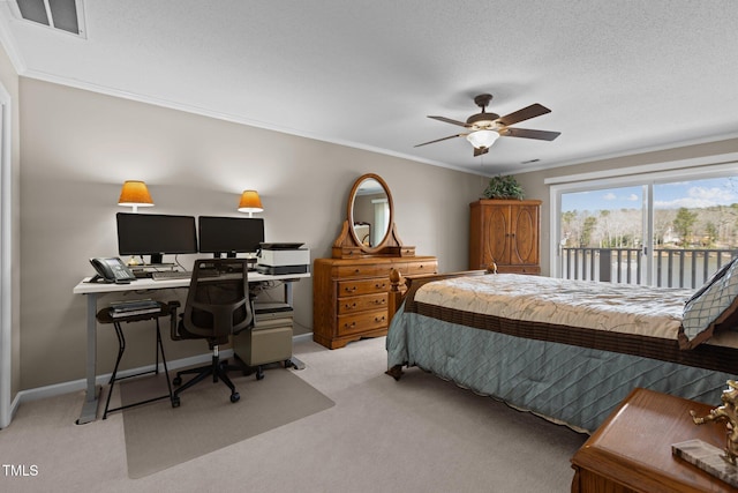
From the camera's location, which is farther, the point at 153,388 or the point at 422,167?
the point at 422,167

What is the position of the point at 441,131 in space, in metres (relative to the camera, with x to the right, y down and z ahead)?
(0.81, -1.29, 3.85)

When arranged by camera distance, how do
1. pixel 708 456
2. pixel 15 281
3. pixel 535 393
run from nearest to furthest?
pixel 708 456
pixel 535 393
pixel 15 281

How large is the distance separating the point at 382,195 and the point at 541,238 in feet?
9.29

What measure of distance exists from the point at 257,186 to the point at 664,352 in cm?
346

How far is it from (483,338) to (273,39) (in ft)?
7.75

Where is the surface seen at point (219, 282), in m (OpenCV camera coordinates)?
(-1.10, 0.26, 2.54)

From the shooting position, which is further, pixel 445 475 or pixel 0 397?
pixel 0 397

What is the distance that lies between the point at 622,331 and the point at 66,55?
12.6 feet

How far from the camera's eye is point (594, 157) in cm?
492

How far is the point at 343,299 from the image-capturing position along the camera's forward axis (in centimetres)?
378

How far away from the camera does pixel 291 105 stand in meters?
3.17

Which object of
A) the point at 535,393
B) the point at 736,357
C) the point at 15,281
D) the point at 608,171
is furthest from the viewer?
the point at 608,171

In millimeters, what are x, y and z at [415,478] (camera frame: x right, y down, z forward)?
(230, 1140, 1690)

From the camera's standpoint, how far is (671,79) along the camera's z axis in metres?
2.59

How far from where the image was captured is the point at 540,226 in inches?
218

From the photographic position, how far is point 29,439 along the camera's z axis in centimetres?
203

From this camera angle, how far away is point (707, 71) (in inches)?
96.9

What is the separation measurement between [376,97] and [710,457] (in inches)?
114

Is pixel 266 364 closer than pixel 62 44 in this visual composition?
No

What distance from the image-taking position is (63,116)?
8.73 feet

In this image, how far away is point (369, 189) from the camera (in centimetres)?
452

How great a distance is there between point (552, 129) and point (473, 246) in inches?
94.8
